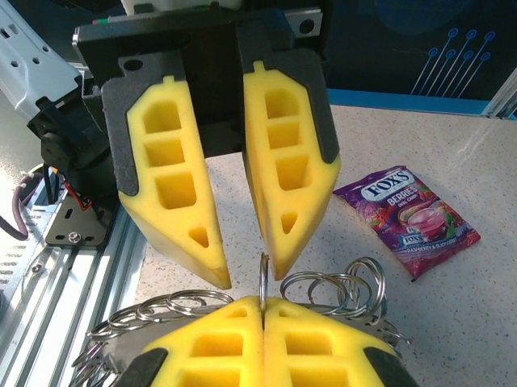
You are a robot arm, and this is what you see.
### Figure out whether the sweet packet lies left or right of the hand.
Hmm, right.

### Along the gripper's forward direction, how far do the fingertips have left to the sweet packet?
Roughly 29.5 cm.

